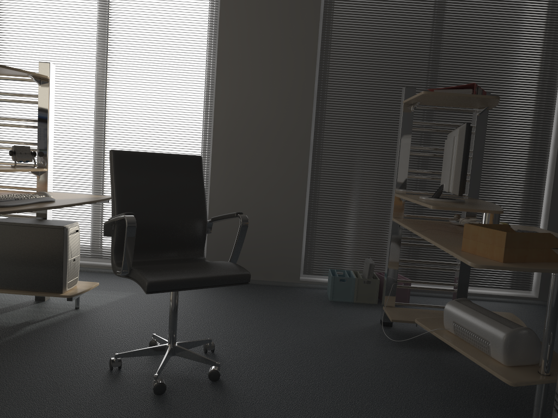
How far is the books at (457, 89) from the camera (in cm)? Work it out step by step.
Edges: (428, 89), (486, 93)
Real span ≈ 34.3 cm
Span in pixels = √((486 - 428)² + (93 - 89)²) = 58 px
Focal length ≈ 480 px
Distance = focal length · real span / span in pixels = 480 · 34.3 / 58 = 283.9 cm
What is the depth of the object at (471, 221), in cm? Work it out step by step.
Edges: (459, 222), (481, 220)
Real span ≈ 13.5 cm
Span in pixels = √((481 - 459)² + (222 - 220)²) = 22 px
Distance = focal length · real span / span in pixels = 480 · 13.5 / 22 = 294.5 cm
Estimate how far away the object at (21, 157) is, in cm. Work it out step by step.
Edges: (9, 154), (36, 154)
Real span ≈ 17.5 cm
Span in pixels = 36 - 9 = 27 px
Distance = focal length · real span / span in pixels = 480 · 17.5 / 27 = 311.1 cm
